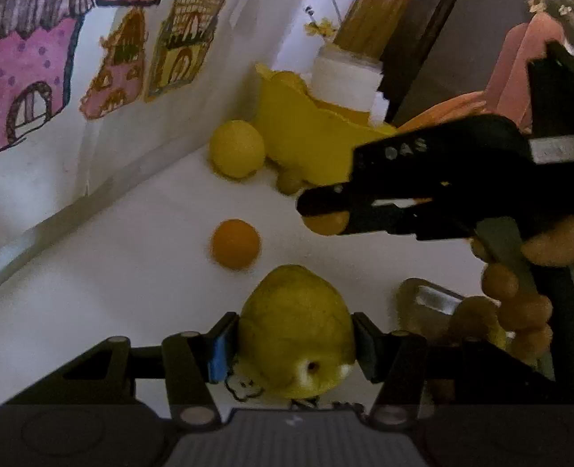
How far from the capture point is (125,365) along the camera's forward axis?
8.0 cm

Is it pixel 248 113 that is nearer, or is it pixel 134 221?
pixel 134 221

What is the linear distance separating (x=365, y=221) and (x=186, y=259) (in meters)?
0.125

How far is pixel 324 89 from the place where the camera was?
0.343 m

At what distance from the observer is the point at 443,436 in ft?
0.149

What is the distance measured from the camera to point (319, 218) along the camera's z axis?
22.1 centimetres

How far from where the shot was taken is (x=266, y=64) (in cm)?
40.9

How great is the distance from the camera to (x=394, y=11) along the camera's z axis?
399 millimetres

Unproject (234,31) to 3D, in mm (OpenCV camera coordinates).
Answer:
(-48, -183, 258)

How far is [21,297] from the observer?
0.123 m

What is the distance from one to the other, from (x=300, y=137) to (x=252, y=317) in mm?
245

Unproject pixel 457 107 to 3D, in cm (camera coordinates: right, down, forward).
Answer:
(37.8, -28.3, 62.8)

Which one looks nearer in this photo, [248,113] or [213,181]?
[213,181]

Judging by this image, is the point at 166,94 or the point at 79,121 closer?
the point at 79,121

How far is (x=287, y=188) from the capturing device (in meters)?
0.342

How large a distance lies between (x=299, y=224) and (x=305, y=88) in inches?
7.00

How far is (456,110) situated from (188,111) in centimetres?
61.6

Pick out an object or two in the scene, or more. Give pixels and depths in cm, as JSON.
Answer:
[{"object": "yellow-green pear", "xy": [297, 334], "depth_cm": 12.4}]
